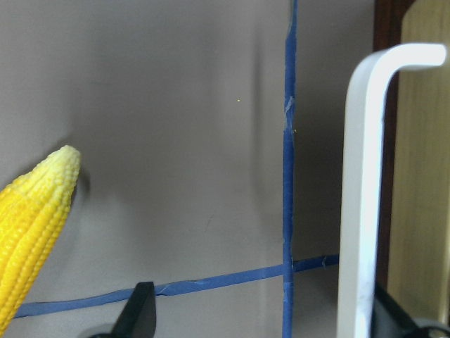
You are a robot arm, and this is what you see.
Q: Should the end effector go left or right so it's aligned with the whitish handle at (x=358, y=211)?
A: right
